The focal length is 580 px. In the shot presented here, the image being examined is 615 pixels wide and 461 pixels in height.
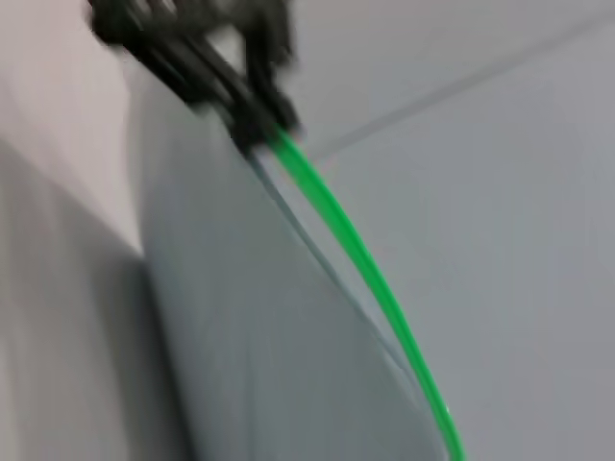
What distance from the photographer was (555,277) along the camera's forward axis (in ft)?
1.382

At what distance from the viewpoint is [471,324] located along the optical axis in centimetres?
42.3

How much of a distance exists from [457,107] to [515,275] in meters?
0.154

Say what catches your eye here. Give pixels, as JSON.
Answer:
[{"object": "bag", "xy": [260, 356]}, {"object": "zipper", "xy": [370, 275]}]

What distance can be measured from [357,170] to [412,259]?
0.302ft

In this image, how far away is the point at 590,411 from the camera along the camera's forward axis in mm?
383

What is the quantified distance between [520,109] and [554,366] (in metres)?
0.208

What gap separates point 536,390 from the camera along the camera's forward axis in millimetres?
395

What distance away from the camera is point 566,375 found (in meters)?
0.394

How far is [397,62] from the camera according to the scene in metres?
0.522

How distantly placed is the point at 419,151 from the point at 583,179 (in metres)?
0.127

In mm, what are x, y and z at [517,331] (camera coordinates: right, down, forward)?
(143, 70, 413)

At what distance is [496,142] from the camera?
0.474m

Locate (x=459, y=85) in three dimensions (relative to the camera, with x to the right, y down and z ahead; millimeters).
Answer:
(125, -125, 502)

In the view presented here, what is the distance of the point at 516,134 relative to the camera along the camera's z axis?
47.3cm
